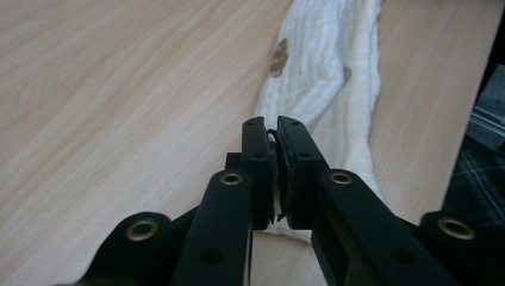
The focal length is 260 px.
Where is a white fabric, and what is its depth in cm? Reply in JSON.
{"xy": [309, 93], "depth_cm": 17.7}
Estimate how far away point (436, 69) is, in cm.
21.6
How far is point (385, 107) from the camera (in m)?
0.193
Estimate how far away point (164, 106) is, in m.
0.189
